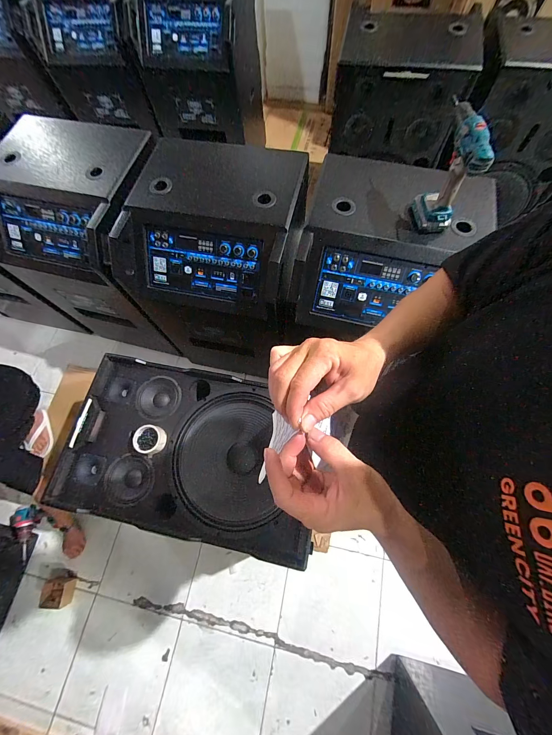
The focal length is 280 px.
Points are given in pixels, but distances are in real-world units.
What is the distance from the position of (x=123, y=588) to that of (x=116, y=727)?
453mm

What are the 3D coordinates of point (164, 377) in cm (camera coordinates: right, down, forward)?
(-40.3, 3.7, 101.6)

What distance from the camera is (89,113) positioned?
5.433ft

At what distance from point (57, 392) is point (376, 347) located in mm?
1809

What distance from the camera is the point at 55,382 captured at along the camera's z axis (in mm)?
1566

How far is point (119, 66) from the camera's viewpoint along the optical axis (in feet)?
4.733

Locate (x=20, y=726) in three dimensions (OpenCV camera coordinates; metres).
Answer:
(-0.993, 1.398, 1.089)

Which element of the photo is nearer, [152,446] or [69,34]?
[152,446]

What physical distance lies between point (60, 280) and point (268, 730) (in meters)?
1.864

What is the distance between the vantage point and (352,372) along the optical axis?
272 millimetres

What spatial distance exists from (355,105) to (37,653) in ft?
8.792

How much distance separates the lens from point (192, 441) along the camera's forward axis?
0.940 m

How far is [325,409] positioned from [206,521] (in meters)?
0.764

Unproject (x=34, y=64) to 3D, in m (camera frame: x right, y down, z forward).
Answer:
(-1.256, -1.576, 1.483)

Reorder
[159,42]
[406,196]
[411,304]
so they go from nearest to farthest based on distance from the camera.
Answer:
[411,304], [406,196], [159,42]

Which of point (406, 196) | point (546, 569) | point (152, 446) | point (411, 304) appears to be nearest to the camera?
point (546, 569)

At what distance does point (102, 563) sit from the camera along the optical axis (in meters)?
1.263

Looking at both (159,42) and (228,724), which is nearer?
(228,724)

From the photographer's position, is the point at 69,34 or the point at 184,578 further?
the point at 69,34

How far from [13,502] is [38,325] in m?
0.967

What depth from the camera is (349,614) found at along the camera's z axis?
117.1 centimetres

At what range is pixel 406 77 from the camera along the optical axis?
1062 millimetres

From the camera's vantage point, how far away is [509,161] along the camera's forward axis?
1.283 metres
